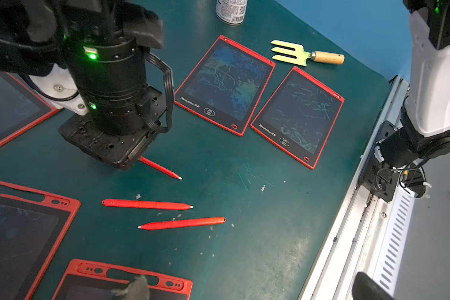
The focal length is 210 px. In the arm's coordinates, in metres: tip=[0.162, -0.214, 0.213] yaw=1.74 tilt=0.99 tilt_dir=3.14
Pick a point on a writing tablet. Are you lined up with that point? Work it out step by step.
Writing tablet: at (7, 237)
Going straight down, the gripper lands at: (211, 280)
Offset right in the picture ≈ -0.231 m
Offset up in the picture ≈ 0.041 m
Picture right, in the arm's axes = (cos(yaw), sin(yaw)) = (cos(1.74), sin(1.74)) = (-0.168, 0.986)
Picture up, in the arm's axes = (-sin(yaw), cos(yaw)) = (-0.986, -0.168)
Move = offset right · picture right + offset up · picture up = -0.231 · (-0.168, 0.986) + 0.041 · (-0.986, -0.168) = (-0.002, -0.235) m
New position = tip + move = (0.162, -0.214) + (-0.002, -0.235) = (0.160, -0.449) m
Distance to move = √((-0.002)² + (-0.235)²) = 0.235 m
Lined up (within 0.02 m)? 0.235 ≥ 0.02, so no
